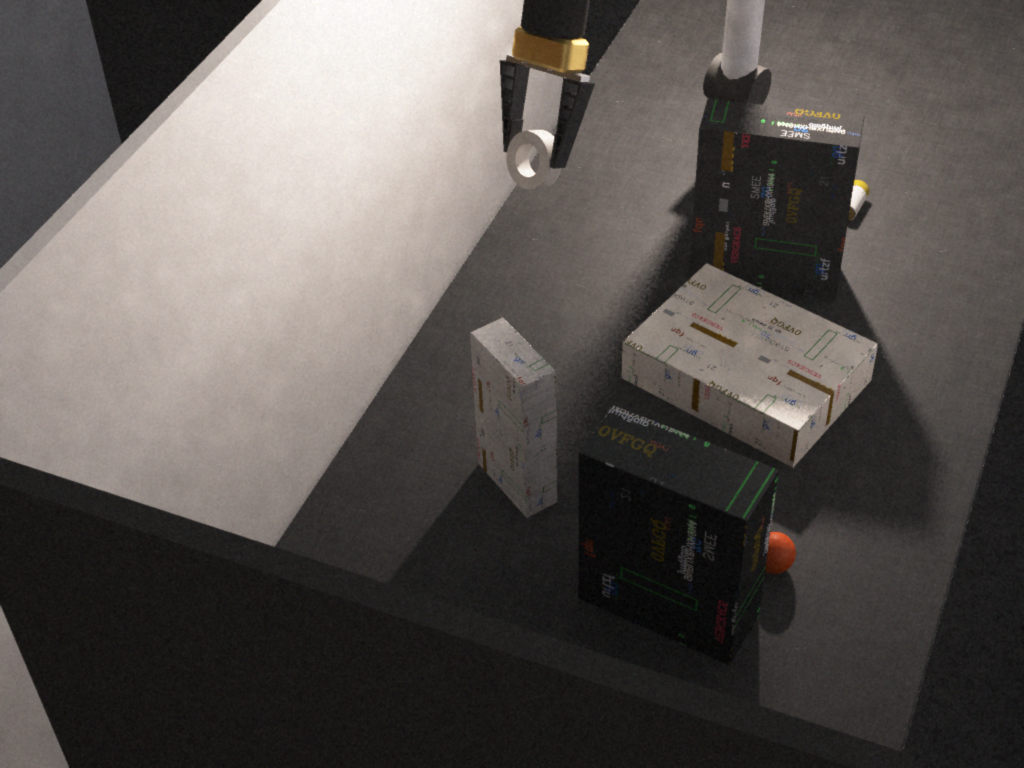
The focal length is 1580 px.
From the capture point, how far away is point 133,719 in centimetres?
119.2

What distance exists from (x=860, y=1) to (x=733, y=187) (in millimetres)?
656

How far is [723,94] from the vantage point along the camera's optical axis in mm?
1840

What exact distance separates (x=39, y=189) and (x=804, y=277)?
5.270 feet

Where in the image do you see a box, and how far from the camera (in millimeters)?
[673,532], 1352 millimeters

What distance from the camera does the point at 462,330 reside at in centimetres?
176.1

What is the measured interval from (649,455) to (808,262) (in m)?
0.499

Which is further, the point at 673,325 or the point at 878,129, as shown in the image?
the point at 878,129

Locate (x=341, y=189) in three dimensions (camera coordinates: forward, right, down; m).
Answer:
(2.048, -0.221, -0.252)

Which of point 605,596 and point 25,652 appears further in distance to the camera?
point 605,596

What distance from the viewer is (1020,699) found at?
85.05 inches

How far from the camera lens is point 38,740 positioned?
1.699 meters

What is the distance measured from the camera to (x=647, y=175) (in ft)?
6.398

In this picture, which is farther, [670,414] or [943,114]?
[943,114]

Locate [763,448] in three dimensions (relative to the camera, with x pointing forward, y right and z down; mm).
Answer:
(1615, 257, 66)

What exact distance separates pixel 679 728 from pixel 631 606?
21.73 inches

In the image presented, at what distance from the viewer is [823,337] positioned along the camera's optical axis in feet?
5.436

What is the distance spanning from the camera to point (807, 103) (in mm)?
2048
